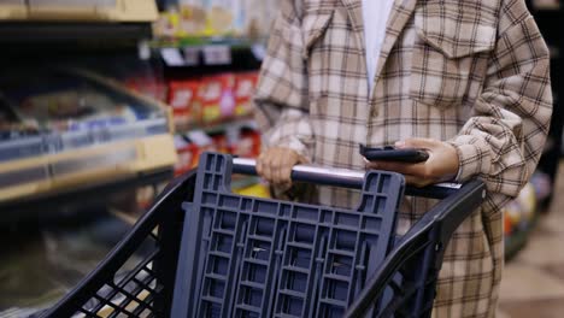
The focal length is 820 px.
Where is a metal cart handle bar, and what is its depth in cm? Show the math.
Position in the image: (341, 177)
Edge pixels: (233, 165), (454, 192)
Span in pixels = sqrt((454 - 233)**2 + (192 - 165)**2) = 223 px
Real span ~ 48.2 cm
Depth = focal length * real span / span in pixels = 820 * 48.2 / 223 = 177.2 cm
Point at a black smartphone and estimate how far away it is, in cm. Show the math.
Position in the image: (394, 154)
Edge pixels: (360, 152), (428, 157)
Span in pixels = sqrt((428 - 360)**2 + (157 - 152)**2) = 68 px
Real span ~ 14.0 cm
Depth = focal length * real span / span in pixels = 820 * 14.0 / 68 = 168.8 cm
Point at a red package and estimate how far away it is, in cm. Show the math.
Position in the image: (217, 98)
Edge pixels: (212, 122), (223, 74)
Span in pixels = sqrt((223 - 212)**2 + (122 - 74)**2) = 49 px
Real span ~ 17.3 cm
Depth = focal length * real span / span in pixels = 820 * 17.3 / 49 = 289.5 cm
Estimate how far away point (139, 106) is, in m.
2.396
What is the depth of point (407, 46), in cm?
189.4
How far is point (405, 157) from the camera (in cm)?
169.1
